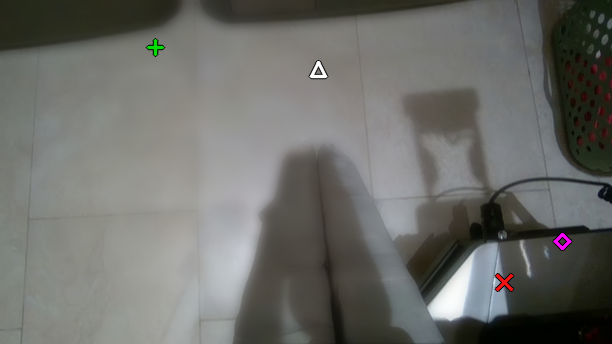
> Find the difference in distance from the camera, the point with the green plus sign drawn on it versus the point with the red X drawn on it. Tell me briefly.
The point with the green plus sign drawn on it is farther by 0.31m.
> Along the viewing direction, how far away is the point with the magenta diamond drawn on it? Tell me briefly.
The camera is 0.48m from the point with the magenta diamond drawn on it.
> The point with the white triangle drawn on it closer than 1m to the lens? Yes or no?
yes
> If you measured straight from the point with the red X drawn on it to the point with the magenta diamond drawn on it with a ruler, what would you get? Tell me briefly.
Estimated: 0.09m.
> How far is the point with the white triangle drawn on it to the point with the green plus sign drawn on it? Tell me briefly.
About 0.34m.
